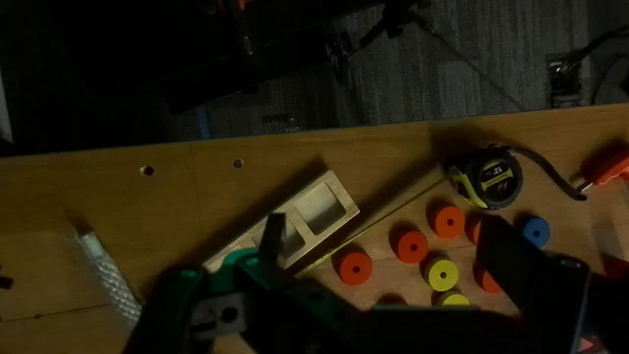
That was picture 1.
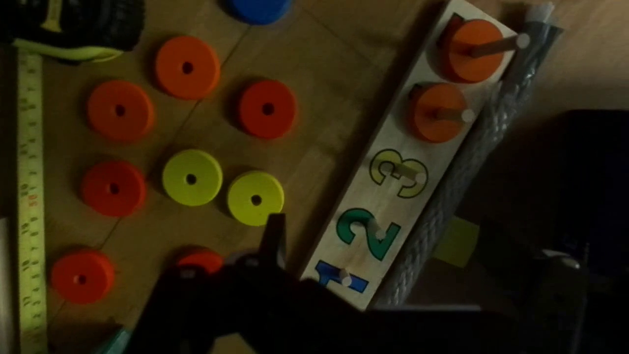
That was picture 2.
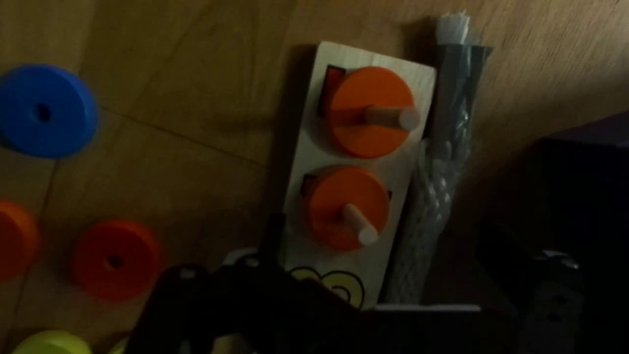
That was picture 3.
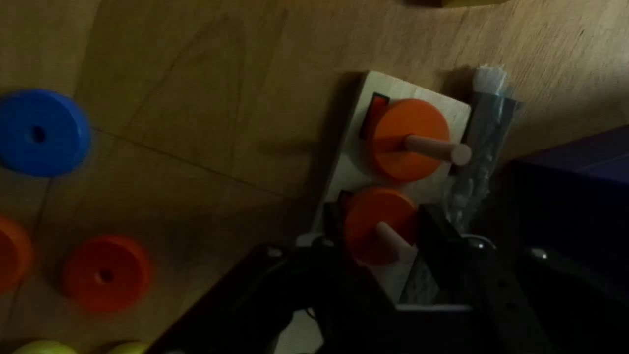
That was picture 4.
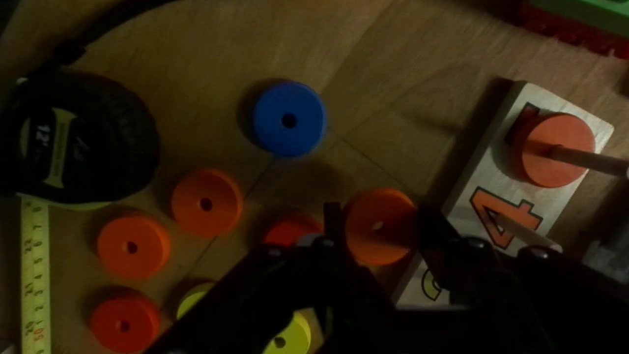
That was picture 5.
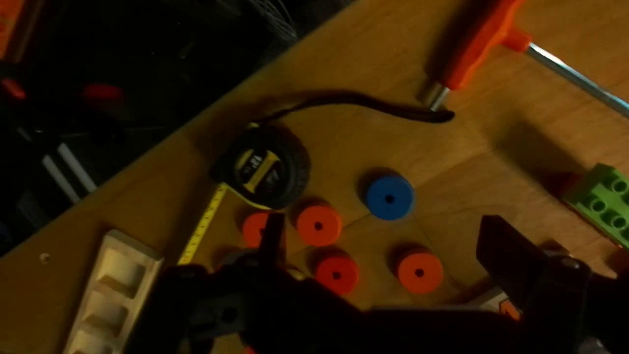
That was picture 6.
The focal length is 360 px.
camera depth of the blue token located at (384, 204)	11.4 in.
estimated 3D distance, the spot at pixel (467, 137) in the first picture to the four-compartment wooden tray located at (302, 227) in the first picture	8.1 in.
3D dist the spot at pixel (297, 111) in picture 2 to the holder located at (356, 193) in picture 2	2.7 in.
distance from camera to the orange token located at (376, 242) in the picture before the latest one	6.4 in.
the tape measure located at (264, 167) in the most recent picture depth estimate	10.6 in.
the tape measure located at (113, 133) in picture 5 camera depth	6.3 in.
